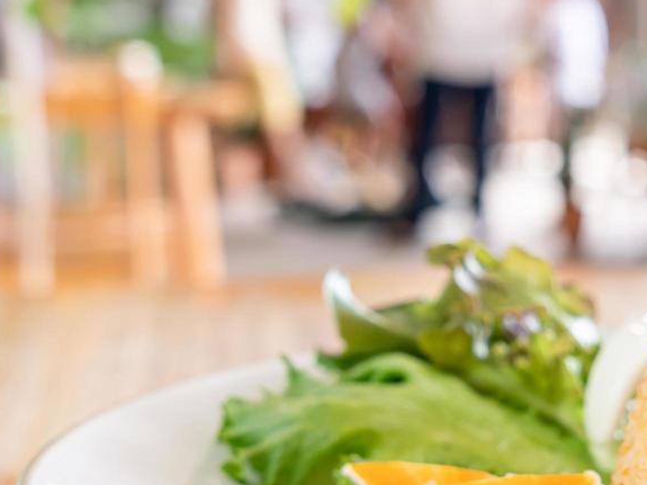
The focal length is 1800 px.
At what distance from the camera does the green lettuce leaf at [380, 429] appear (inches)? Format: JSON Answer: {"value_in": 15.9}
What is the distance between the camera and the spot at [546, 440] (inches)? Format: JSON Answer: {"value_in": 16.7}
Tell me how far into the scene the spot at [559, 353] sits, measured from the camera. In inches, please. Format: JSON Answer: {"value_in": 17.0}
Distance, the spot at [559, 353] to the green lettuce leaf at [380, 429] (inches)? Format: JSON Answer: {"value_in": 2.1}
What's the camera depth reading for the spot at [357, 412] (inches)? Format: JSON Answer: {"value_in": 15.9}
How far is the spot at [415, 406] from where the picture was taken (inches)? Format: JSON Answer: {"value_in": 16.3}
